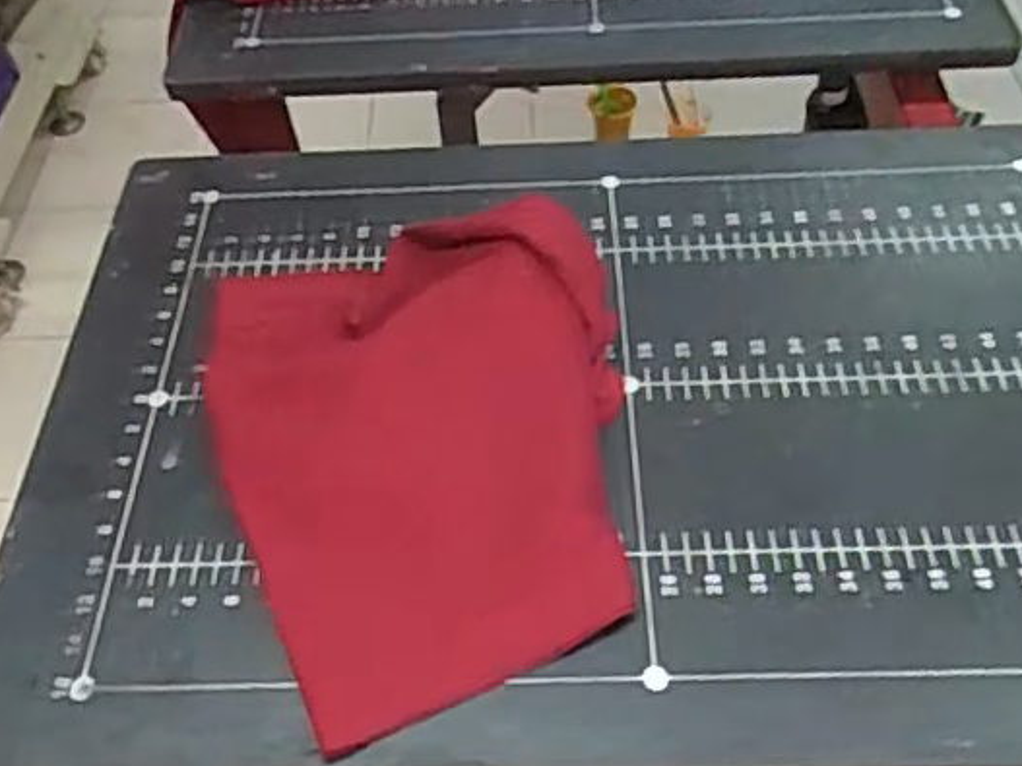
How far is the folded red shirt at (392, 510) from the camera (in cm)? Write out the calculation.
Edge pixels: (402, 229), (530, 670)
Physical size ≈ 22.4 cm
Size in the image = √((530 - 402)² + (670 - 229)²) = 459 px
Focal length ≈ 1110 px
Distance = focal length × physical size / size in the image = 1110 × 22.4 / 459 = 54.2 cm
